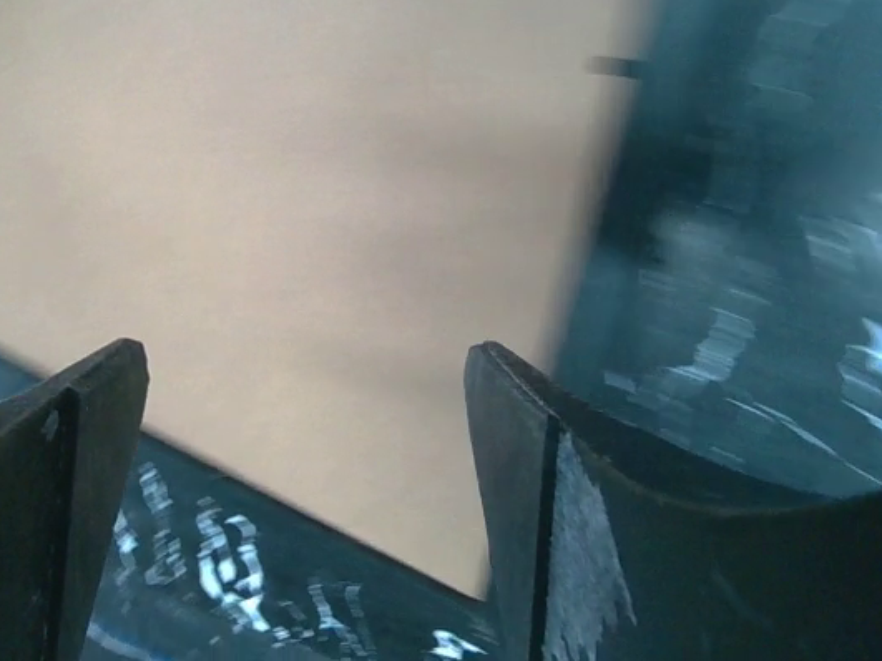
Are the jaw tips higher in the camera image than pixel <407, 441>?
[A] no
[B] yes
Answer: [B] yes
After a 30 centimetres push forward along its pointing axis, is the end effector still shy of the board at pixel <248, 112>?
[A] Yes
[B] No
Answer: [B] No
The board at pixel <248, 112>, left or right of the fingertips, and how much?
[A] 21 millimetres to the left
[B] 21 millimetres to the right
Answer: [A] 21 millimetres to the left
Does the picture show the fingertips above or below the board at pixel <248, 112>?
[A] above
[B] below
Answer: [B] below
